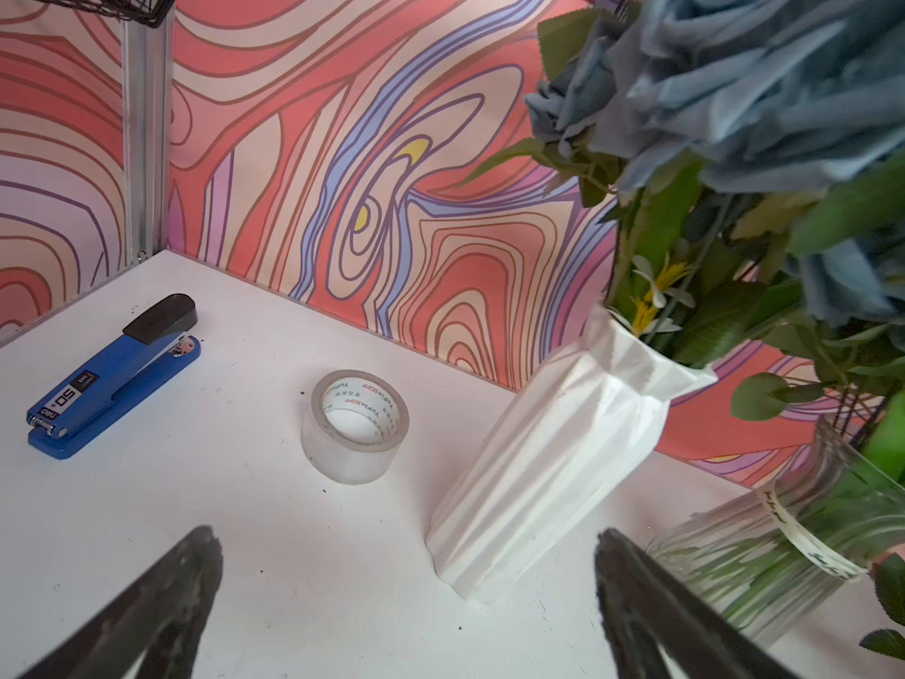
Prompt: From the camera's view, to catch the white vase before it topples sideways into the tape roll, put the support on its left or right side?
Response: left

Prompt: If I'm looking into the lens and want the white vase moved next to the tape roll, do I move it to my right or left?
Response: right

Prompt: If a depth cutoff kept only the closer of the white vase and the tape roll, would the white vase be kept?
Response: yes

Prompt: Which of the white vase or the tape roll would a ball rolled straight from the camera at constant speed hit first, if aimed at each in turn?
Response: the white vase

